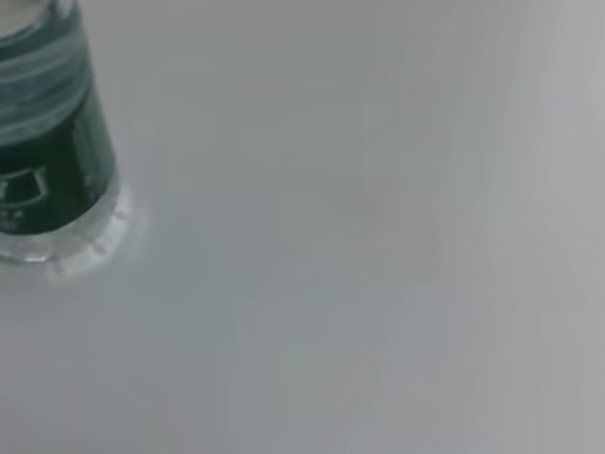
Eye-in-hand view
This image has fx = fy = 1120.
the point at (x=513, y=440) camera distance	38.6 centimeters
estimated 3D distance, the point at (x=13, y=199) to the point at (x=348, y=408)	13.4 centimeters
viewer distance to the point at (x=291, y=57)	47.3 centimeters
